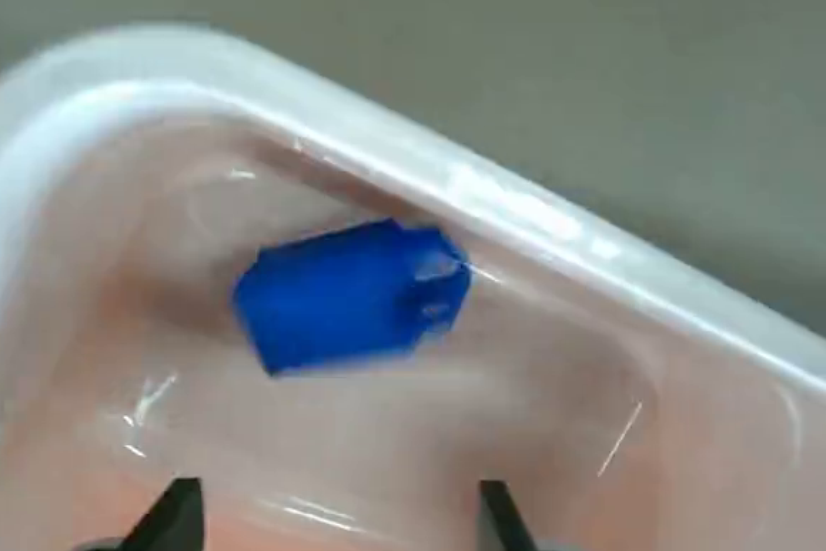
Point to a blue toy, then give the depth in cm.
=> (354, 297), 25 centimetres
